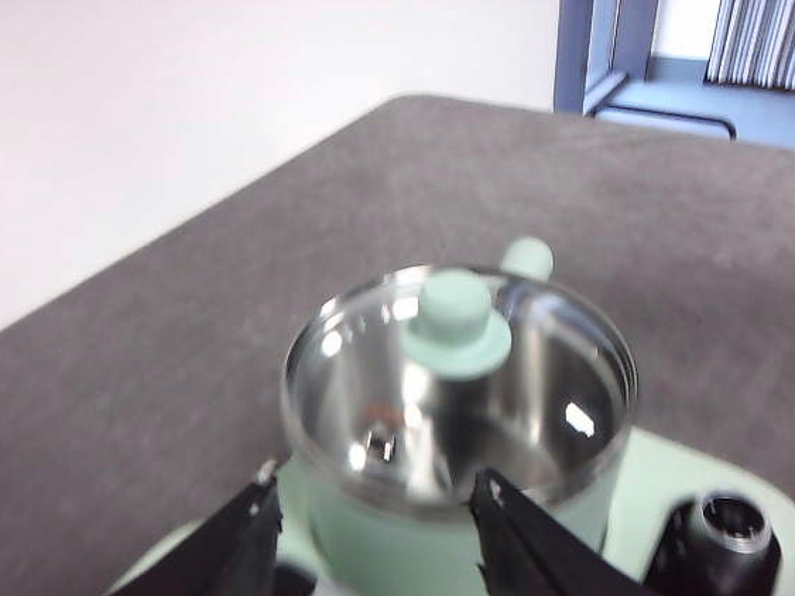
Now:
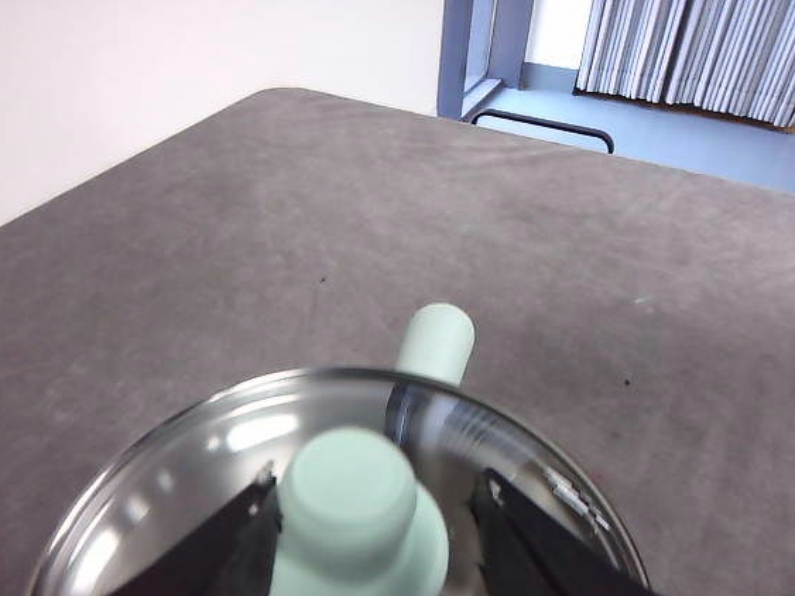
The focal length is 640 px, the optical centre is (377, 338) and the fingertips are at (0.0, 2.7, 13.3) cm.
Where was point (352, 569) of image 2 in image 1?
[453, 337]
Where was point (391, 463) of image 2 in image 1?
[477, 286]
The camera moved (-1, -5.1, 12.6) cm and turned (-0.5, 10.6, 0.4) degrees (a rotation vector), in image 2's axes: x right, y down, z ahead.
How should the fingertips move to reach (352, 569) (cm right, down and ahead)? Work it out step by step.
In image 1: (453, 337)
Lens distortion: small
Corrected for the turn = (453, 337) rotated by (0.5, -10.6, -0.4) degrees = (334, 331)
Parallax in y = 331 - 569 = -238 px
Pixels from centre = 331 - 338 = -7 px
Depth = (focal length · move down - pixels from centre · move ahead) / parallax = (640 · (-5.1) - (-7) · 12.6) / (-238) = (-3264 - (-88.2)) / (-238) = -3175.8 / (-238) = 13.3 cm
Right of the camera = (x - centre x) · depth / focal length = (352 - 377) · 13.3 / 640 = -0.5 cm
Down from the camera = (y - centre y) · depth / focal length = (569 - 338) · 13.3 / 640 = 4.8 cm
Offset = (right, down, depth) - fingertips = (-0.5, 4.8, 13.3) - (0.0, 2.7, 13.3) = (-0.5, 2.1, 0.0) cm
Between the fingers? no
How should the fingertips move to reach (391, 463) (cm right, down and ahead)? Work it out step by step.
In image 1: (477, 286)
Lens distortion: small
Corrected for the turn = (477, 286) rotated by (0.5, -10.6, -0.4) degrees = (357, 281)
Parallax in y = 281 - 463 = -182 px
Pixels from centre = 281 - 338 = -57 px
Depth = (focal length · move down - pixels from centre · move ahead) / parallax = (640 · (-5.1) - (-57) · 12.6) / (-182) = (-3264 - (-718.2)) / (-182) = -2545.8 / (-182) = 14.0 cm
Right of the camera = (x - centre x) · depth / focal length = (391 - 377) · 14.0 / 640 = 0.3 cm
Down from the camera = (y - centre y) · depth / focal length = (463 - 338) · 14.0 / 640 = 2.7 cm
Offset = (right, down, depth) - fingertips = (0.3, 2.7, 14.0) - (0.0, 2.7, 13.3) = (0.3, 0.0, 0.7) cm
Between the fingers? maybe
